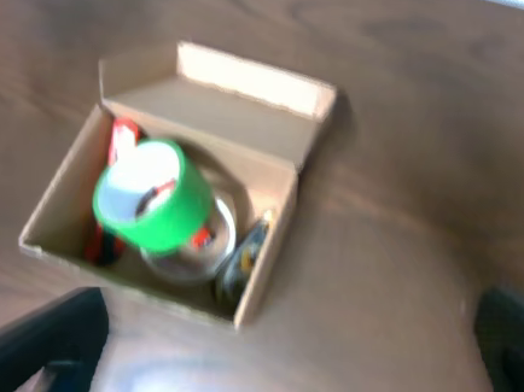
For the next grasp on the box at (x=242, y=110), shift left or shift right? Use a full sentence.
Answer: Horizontally, the box at (x=242, y=110) is offset from the gripper to the left.
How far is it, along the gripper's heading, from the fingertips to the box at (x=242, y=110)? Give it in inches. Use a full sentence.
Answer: In the pointing direction, the distance still to close between the jaws and the box at (x=242, y=110) is 12.8 in.
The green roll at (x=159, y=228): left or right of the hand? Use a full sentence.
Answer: To bring the tool in line with the green roll at (x=159, y=228), nudge it left.
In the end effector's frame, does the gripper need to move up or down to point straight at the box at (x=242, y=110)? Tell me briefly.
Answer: Go down.
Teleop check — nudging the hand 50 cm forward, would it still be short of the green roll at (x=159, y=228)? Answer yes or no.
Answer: No.
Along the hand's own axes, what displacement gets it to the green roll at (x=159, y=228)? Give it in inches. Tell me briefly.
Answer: You'd move 4.1 in left, 3.9 in down and 7.7 in forward.
